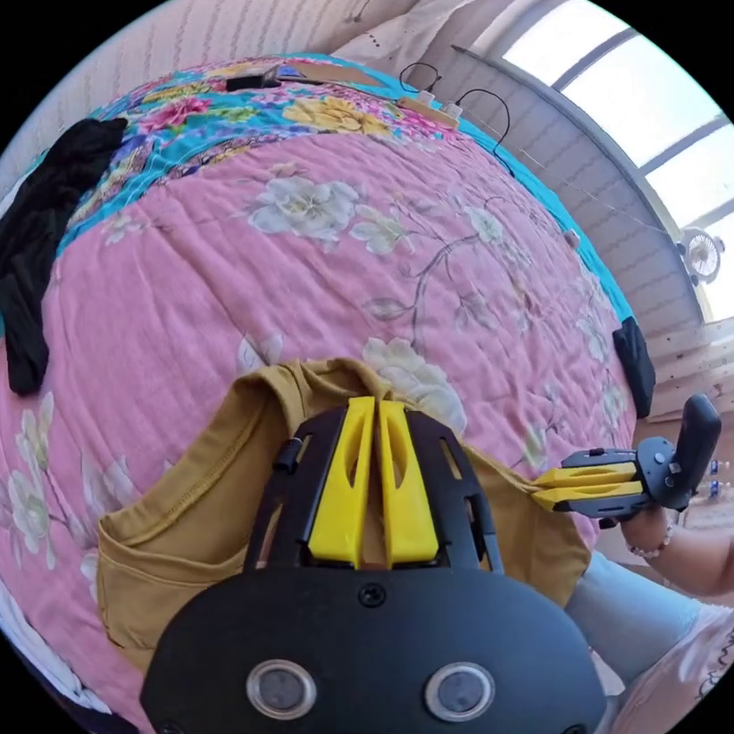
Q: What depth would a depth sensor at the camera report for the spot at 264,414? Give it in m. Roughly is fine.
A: 0.21
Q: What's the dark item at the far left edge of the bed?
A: a black piece of clothing
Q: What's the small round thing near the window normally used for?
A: It's a fan, used to blow air and keep people cool.
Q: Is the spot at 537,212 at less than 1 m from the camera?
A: yep
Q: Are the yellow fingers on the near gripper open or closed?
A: They're nearly closed, with just a narrow gap between them.
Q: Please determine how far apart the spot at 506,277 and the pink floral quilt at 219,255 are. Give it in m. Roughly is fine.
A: 0.43
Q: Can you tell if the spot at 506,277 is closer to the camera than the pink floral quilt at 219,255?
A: nope
